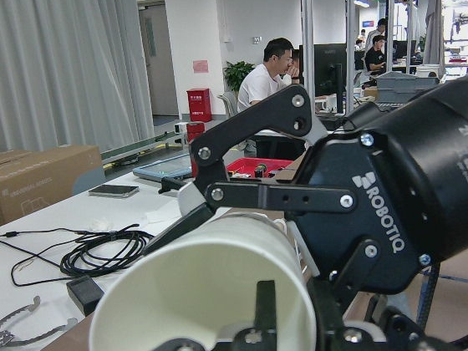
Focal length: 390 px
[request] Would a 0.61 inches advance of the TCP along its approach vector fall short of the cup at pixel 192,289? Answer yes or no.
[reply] Yes
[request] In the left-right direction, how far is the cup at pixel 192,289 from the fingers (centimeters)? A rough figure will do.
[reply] left by 5
